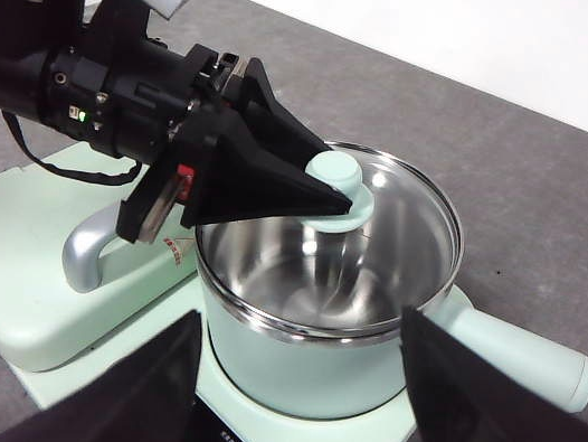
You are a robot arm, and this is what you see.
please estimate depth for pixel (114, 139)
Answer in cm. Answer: Maybe 23.7 cm.
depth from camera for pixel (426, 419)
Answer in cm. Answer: It's about 10.5 cm away.
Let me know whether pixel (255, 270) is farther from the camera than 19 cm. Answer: Yep
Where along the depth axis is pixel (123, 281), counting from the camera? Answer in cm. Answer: Around 33.9 cm.
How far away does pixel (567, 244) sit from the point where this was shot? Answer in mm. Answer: Maybe 493 mm.
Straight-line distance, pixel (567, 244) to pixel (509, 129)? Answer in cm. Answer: 20.0 cm or so.
